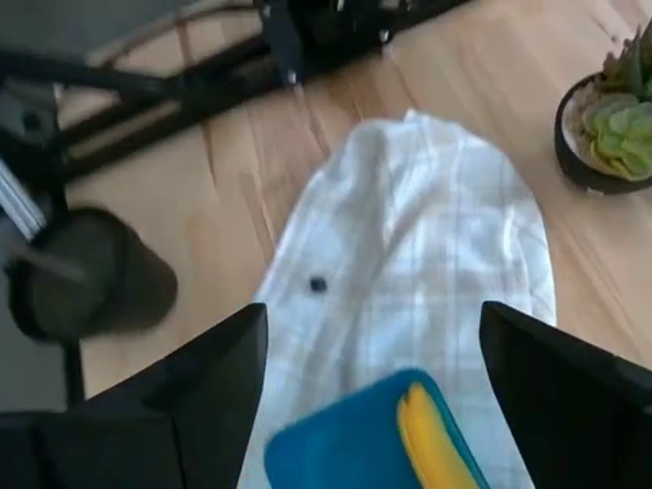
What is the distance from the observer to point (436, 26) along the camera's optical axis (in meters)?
0.479

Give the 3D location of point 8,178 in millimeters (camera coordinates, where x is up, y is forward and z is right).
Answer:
(67, 454, -324)

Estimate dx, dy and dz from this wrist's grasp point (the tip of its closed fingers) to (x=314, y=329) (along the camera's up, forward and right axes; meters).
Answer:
(-0.057, 0.286, -0.023)

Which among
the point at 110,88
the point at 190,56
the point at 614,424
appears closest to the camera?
the point at 614,424

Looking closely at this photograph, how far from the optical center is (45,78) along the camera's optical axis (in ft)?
1.343

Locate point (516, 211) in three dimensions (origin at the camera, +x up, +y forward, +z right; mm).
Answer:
(28, 367, 161)

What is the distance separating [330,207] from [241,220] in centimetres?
10.0

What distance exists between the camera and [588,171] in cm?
33.3

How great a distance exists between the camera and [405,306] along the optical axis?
1.180ft

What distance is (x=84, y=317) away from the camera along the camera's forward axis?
36.2 cm

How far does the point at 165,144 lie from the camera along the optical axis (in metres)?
0.521

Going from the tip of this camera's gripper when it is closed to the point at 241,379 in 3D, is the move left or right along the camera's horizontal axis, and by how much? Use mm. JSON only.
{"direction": "left", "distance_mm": 30}

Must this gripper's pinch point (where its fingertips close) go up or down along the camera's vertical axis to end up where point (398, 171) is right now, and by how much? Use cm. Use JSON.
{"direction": "up", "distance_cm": 8.1}

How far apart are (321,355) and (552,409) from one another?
32.0 centimetres

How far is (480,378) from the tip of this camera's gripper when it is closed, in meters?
0.256

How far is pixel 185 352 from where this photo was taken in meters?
0.078

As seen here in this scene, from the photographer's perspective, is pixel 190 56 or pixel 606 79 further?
pixel 190 56

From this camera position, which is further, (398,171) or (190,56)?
(190,56)

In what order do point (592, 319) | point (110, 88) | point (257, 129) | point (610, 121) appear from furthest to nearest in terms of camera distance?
point (257, 129) > point (110, 88) > point (592, 319) > point (610, 121)

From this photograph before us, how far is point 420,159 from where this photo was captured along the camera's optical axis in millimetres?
374

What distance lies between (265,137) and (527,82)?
0.275m

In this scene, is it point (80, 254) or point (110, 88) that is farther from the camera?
point (110, 88)

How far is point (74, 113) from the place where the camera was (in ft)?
1.831

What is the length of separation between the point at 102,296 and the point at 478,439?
31.6 centimetres

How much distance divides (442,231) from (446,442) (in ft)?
0.541

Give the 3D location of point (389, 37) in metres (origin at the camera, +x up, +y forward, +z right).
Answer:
(0.228, 0.483, 0.070)

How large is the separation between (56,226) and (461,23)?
1.492 feet
